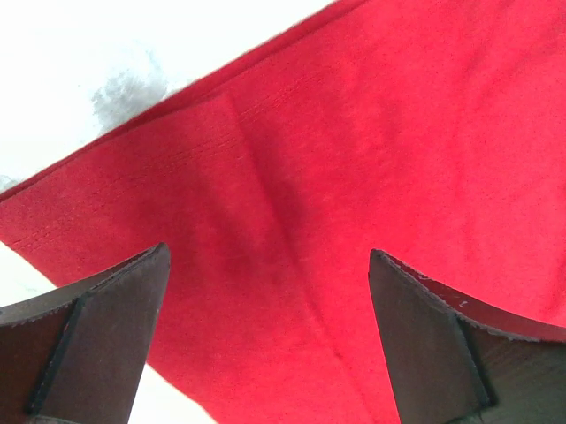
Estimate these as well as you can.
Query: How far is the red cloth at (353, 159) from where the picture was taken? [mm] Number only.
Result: 216
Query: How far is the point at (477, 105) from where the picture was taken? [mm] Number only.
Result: 233
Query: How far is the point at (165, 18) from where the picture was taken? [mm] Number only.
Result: 149
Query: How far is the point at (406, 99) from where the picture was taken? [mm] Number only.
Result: 211
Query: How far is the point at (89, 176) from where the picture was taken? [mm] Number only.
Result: 166
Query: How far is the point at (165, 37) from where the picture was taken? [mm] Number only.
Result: 153
